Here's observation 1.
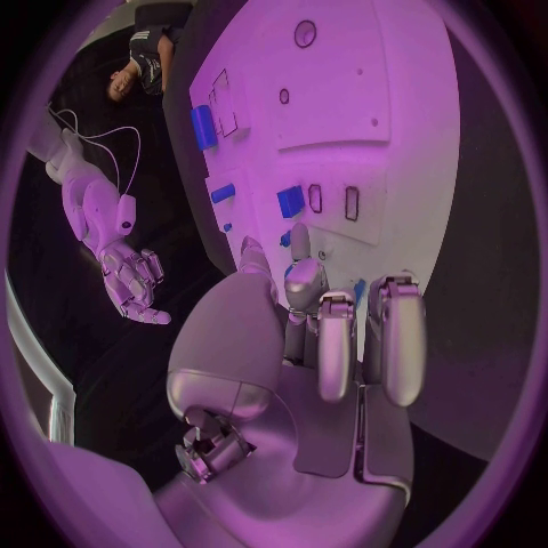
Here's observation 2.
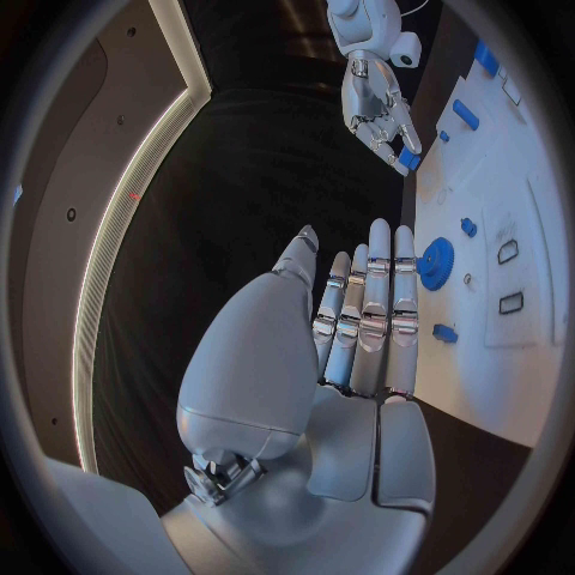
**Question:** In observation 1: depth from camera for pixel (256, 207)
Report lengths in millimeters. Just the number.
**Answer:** 230

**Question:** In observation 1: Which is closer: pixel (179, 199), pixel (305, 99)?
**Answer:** pixel (305, 99)

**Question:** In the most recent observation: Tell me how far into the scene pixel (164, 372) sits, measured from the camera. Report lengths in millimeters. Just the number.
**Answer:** 575

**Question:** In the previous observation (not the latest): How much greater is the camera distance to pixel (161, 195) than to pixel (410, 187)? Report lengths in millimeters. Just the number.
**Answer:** 538

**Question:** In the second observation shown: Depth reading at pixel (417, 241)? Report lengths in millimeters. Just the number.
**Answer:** 249

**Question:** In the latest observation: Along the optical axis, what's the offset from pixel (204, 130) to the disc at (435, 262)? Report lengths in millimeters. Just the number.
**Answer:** -653

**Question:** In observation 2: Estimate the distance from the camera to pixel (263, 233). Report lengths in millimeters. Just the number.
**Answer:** 642

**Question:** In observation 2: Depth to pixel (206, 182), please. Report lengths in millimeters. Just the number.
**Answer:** 718

